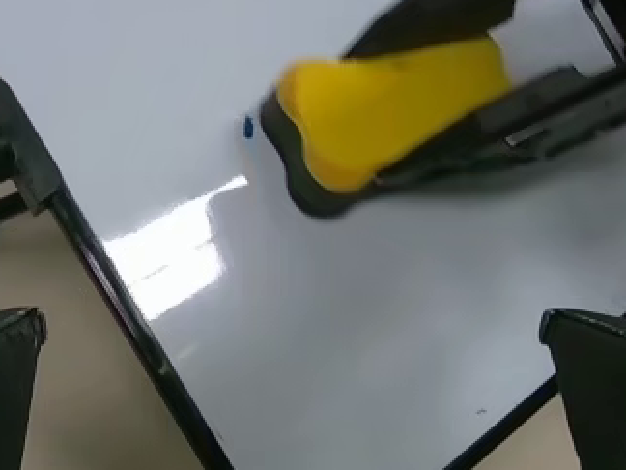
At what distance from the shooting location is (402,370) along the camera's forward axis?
0.196 m

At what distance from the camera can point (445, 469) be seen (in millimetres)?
192

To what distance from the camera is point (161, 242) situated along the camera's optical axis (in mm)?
180

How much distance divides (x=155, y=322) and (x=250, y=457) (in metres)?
0.038

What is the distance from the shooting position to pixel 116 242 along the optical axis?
17.5 centimetres

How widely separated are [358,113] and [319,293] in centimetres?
4.5

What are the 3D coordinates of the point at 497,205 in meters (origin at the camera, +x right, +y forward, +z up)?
(0.052, 0.225, 0.008)

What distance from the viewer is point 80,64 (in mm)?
186

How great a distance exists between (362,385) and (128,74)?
0.097m

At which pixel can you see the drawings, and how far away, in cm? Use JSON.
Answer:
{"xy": [252, 130], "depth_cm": 20.0}

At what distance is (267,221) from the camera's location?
193 mm

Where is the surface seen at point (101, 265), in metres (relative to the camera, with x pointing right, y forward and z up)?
(-0.049, 0.173, -0.007)

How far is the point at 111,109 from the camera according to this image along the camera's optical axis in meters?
0.185

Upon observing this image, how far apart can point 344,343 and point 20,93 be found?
9.9 centimetres

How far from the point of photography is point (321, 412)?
18.3cm

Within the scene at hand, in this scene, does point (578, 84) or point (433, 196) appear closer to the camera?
point (578, 84)

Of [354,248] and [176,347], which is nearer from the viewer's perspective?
[176,347]
